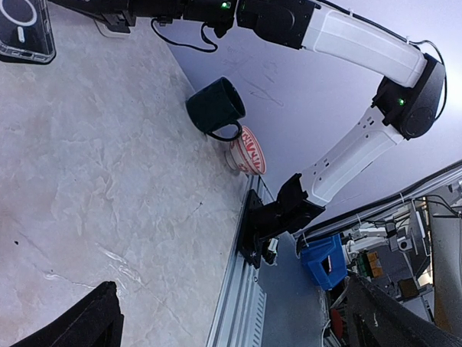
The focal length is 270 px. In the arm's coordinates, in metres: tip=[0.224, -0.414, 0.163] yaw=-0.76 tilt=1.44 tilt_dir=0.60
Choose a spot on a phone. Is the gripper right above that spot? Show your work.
Phone: at (20, 21)
Going straight down, the gripper lands at: (55, 320)
Error right in the image ≈ -0.192 m
Error up in the image ≈ 0.206 m
Image right, in the arm's axes = (cos(yaw), sin(yaw)) = (cos(-0.76), sin(-0.76)) = (0.725, -0.689)
Image up, in the arm's axes = (-sin(yaw), cos(yaw)) = (0.689, 0.725)
Move = error right × image right + error up × image up = -0.192 × (0.725, -0.689) + 0.206 × (0.689, 0.725) = (0.003, 0.282) m
New position = tip + move = (0.224, -0.414) + (0.003, 0.282) = (0.227, -0.132) m
Distance to move = √(0.003² + 0.282²) = 0.282 m
Lined up (within 0.02 m)? 0.282 ≥ 0.02, so no
